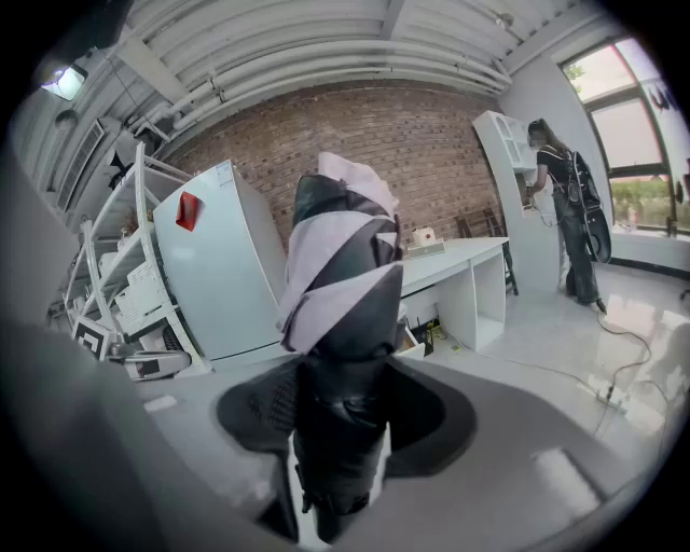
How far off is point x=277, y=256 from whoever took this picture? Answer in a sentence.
Relative to the camera, point x=277, y=256 sits at a depth of 944 millimetres.
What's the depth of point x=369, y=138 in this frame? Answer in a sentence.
Looking through the camera, point x=369, y=138 is about 1148 millimetres away.
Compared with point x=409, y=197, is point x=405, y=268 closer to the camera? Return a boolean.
True
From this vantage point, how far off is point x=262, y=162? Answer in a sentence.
The camera is separated from point x=262, y=162 by 1081 millimetres.
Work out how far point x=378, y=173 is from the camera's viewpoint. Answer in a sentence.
The estimated depth of point x=378, y=173 from the camera is 1203 millimetres.
